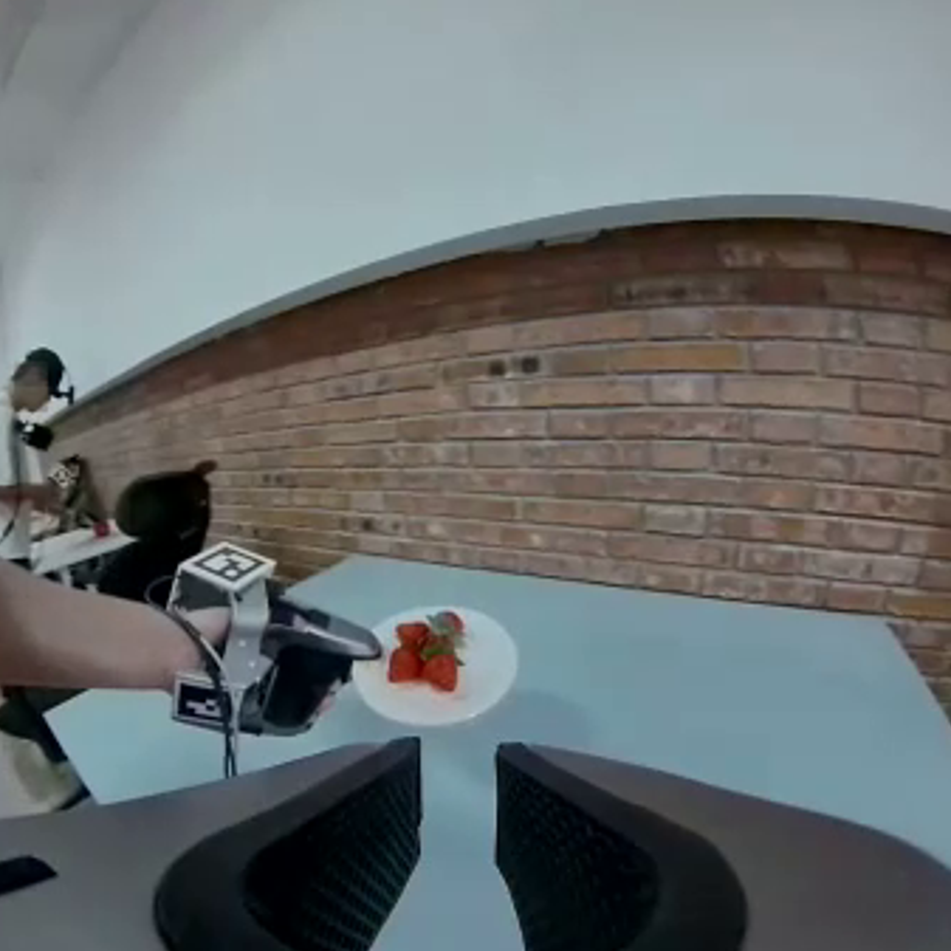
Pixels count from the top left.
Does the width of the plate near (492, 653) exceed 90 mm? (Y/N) Y
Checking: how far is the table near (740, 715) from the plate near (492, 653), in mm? Approximately 338 mm.
